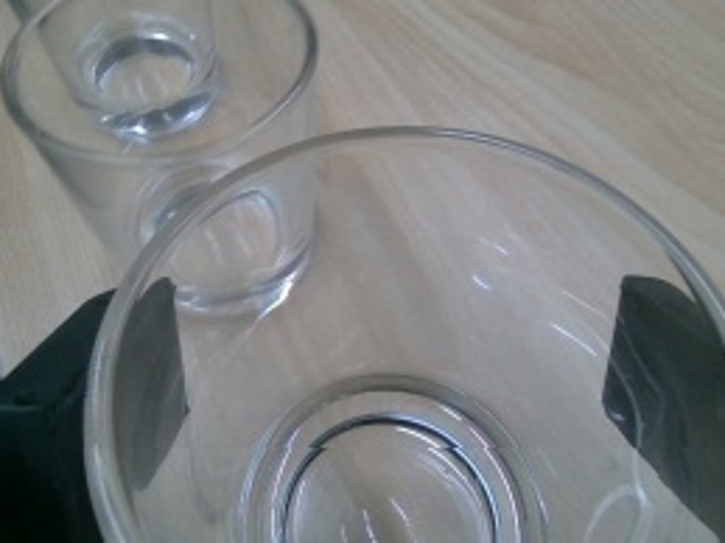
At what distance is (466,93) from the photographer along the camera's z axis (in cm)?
25.7

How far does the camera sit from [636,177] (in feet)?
0.776

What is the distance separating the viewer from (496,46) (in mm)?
275

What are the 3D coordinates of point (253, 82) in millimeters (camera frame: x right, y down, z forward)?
(-47, -80, 257)

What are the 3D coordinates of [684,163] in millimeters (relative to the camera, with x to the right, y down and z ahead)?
(126, -42, 241)

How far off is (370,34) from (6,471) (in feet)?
0.828

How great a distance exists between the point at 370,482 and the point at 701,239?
5.88 inches

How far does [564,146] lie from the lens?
9.60 inches

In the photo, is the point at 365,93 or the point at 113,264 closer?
the point at 113,264

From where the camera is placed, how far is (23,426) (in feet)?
0.202

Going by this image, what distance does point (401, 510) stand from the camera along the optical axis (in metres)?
0.162

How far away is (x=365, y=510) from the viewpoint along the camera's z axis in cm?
16.1

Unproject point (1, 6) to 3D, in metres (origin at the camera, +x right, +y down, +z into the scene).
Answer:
(-0.170, -0.125, 0.279)

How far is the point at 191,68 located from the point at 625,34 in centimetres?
19.7

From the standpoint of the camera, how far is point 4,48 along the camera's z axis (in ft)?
0.869

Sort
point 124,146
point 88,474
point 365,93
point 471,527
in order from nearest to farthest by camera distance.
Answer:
point 88,474
point 471,527
point 124,146
point 365,93

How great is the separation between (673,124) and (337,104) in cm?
13.8

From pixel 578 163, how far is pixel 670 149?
0.039 metres

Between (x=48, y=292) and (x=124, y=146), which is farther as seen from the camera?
(x=124, y=146)

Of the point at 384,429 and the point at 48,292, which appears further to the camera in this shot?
the point at 48,292

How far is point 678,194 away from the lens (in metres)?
0.233

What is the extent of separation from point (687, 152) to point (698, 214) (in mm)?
31

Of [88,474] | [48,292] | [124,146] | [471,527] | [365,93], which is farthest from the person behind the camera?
[365,93]
